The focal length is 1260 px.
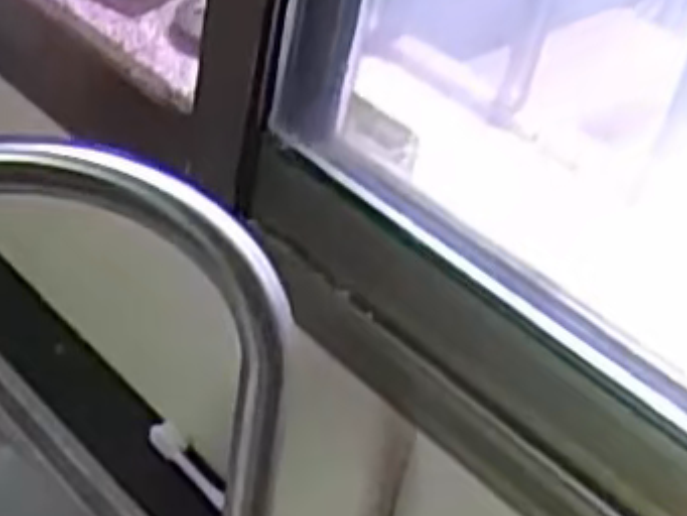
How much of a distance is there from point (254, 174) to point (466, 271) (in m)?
0.140

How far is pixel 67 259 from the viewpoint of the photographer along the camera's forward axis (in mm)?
832

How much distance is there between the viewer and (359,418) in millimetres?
688

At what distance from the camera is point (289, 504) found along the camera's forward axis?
71.9 cm

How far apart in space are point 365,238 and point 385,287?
0.086ft

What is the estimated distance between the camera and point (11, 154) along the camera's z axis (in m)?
0.482

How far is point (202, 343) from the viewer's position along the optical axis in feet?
2.815

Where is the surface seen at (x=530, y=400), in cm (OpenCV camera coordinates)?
(8.4, 6.5, 61.0)

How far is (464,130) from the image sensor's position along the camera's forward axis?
832 millimetres

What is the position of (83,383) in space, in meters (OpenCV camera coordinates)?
(-0.189, 0.092, 0.910)

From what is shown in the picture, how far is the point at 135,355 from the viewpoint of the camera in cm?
88.4

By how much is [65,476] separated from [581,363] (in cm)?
38.7

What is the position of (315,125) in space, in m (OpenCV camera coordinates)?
(-0.016, -0.071, 0.678)

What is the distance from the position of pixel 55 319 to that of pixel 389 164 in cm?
34.1

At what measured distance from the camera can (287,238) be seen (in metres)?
0.688

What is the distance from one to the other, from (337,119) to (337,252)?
72 mm

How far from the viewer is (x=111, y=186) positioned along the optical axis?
1.595ft

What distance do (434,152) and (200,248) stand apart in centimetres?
34.9
